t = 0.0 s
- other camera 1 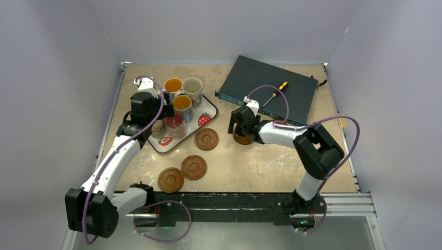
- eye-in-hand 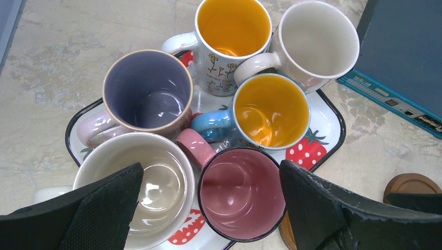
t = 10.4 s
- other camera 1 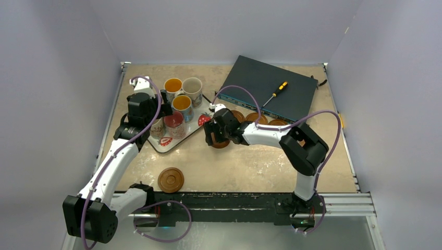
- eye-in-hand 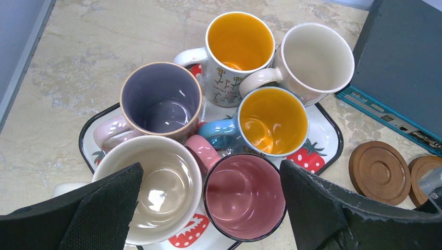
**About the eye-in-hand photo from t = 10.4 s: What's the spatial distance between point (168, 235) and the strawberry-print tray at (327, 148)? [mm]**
They're about 300 mm apart.

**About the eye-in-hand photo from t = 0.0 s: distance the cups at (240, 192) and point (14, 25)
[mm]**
roughly 417 mm

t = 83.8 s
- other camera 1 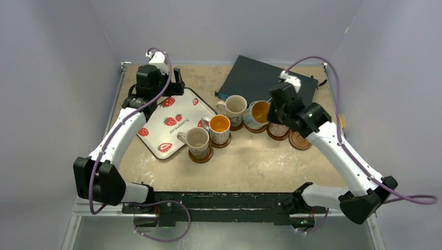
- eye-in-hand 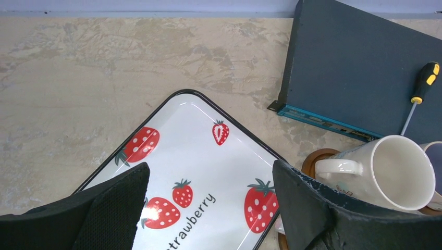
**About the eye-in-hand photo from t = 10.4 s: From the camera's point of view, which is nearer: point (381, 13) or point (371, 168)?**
Point (371, 168).

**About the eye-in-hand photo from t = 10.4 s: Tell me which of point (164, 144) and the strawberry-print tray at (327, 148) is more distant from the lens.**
I think the strawberry-print tray at (327, 148).

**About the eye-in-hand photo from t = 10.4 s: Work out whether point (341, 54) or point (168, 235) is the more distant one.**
Point (341, 54), it's more distant.

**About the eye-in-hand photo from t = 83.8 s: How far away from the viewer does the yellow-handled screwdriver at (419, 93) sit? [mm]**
Roughly 435 mm.

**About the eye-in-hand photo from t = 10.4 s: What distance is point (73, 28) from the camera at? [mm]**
Point (73, 28) sits about 375 mm away.

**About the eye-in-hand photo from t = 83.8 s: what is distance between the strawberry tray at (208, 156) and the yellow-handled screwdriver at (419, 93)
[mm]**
Straight line: 428 mm.

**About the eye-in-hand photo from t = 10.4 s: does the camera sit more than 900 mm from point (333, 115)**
no

